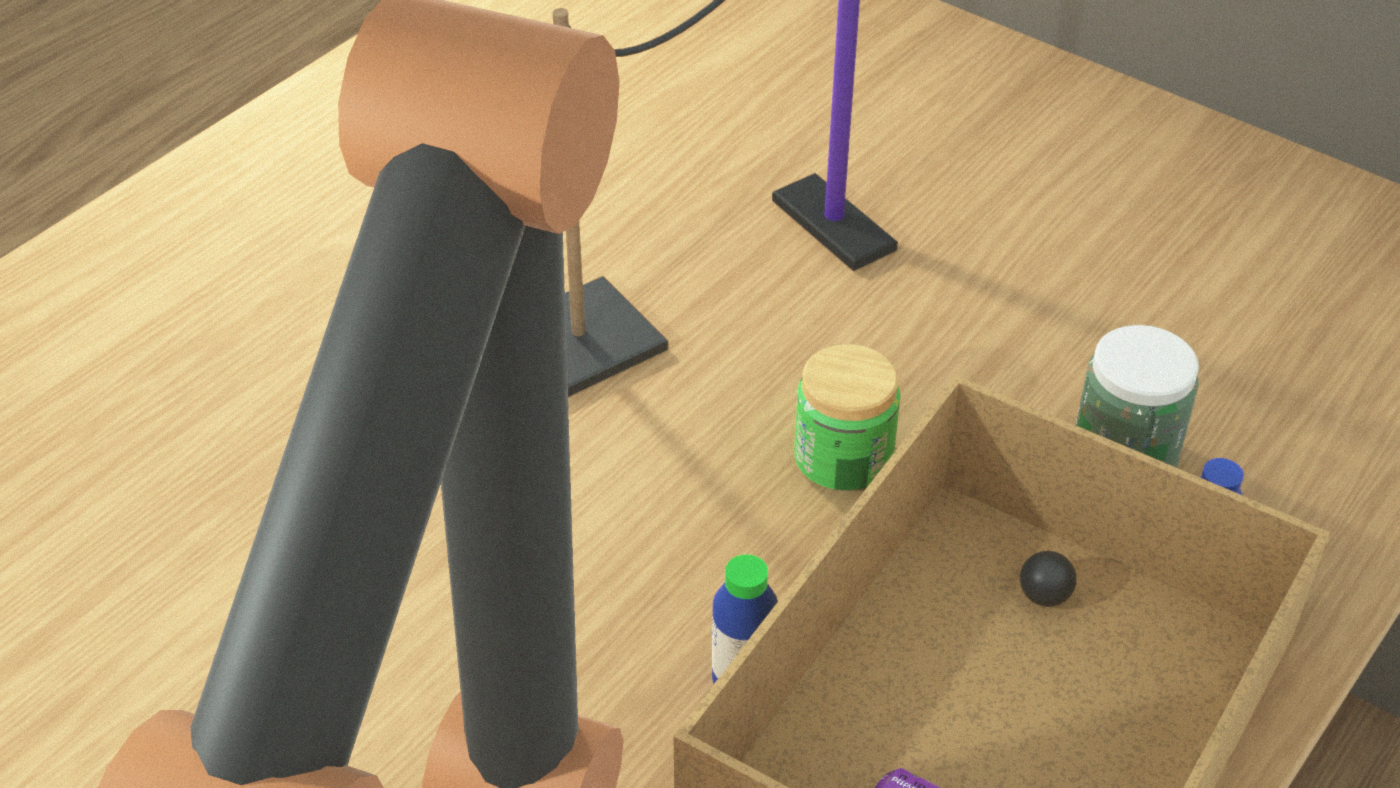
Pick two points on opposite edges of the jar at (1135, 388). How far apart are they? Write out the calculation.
Physical size ≈ 8.5 cm
Endpoints: (1086, 376), (1193, 404)
Apparent size = sqrt((1193 - 1086)^2 + (404 - 376)^2) = 111 px
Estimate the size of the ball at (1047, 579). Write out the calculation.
Physical size ≈ 4.2 cm
Endpoints: (1020, 579), (1076, 579)
Apparent size = 1076 - 1020 = 56 px
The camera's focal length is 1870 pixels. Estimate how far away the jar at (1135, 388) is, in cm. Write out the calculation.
Distance from the camera = focal length * physical size / apparent size = 1870 * 8.5 / 111 = 143.2 cm
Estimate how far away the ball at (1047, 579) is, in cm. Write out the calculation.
Distance from the camera = focal length * physical size / apparent size = 1870 * 4.2 / 56 = 140.2 cm
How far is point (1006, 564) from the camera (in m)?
1.47
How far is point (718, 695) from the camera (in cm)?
123.7
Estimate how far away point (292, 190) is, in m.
1.80
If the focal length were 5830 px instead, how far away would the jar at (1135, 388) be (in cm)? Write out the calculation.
Distance from the camera = focal length * physical size / apparent size = 5830 * 8.5 / 111 = 446.4 cm
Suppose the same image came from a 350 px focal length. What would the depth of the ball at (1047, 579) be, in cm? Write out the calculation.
Distance from the camera = focal length * physical size / apparent size = 350 * 4.2 / 56 = 26.2 cm
